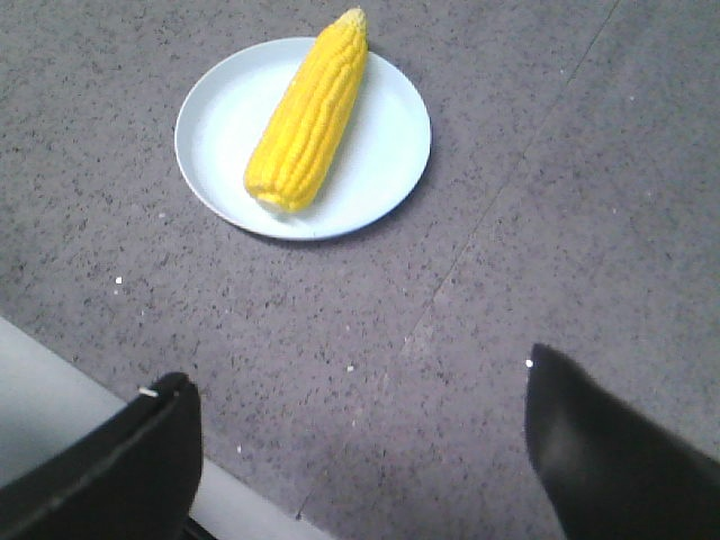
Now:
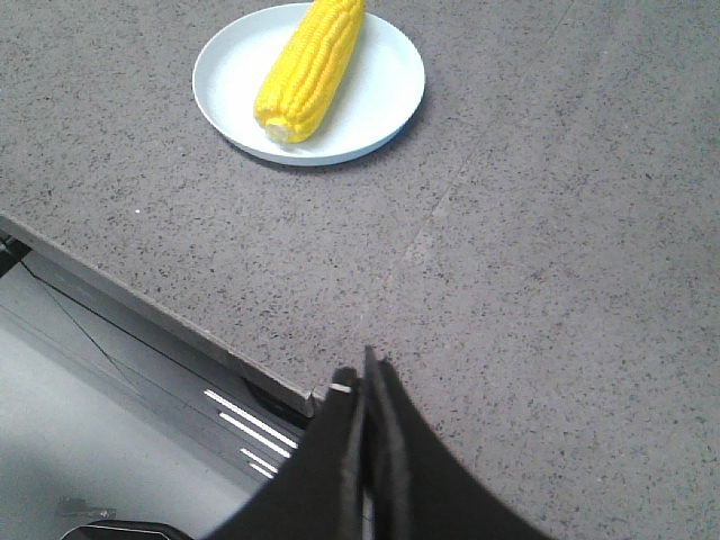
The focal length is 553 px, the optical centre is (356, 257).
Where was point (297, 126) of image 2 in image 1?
[292, 203]
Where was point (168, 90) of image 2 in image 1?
[149, 141]
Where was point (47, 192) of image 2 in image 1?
[19, 268]
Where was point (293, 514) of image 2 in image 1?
on the gripper
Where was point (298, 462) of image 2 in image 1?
on the gripper
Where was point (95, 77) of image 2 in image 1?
[71, 122]
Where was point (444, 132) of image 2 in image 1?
[450, 197]
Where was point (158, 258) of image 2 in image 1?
[137, 349]
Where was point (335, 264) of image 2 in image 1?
[328, 360]
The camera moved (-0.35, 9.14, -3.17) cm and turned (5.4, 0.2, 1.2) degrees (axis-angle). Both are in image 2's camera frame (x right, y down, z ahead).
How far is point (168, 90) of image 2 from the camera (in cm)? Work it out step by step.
In image 1: (149, 141)
Lens distortion: small
With the camera's turn undone = (149, 141) rotated by (-5.4, -0.2, -1.2) degrees = (148, 199)
Shift in y = 199 - 90 = 109 px
Pixels from centre = 199 - 257 = -58 px
Depth = (focal length * move down - pixels from centre * move ahead) / shift = (553 * 9.14 - (-58) * (-3.17)) / 109 = (5054.42 - 183.86) / 109 = 4870.56 / 109 = 44.7 cm
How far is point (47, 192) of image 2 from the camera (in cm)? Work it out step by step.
In image 1: (19, 268)
Lens distortion: small
With the camera's turn undone = (19, 268) rotated by (-5.4, -0.2, -1.2) degrees = (15, 328)
Shift in y = 328 - 192 = 136 px
Pixels from centre = 328 - 257 = 71 px
Depth = (focal length * move down - pixels from centre * move ahead) / shift = (553 * 9.14 - 71 * (-3.17)) / 136 = (5054.42 - (-225.07)) / 136 = 5279.49 / 136 = 38.8 cm
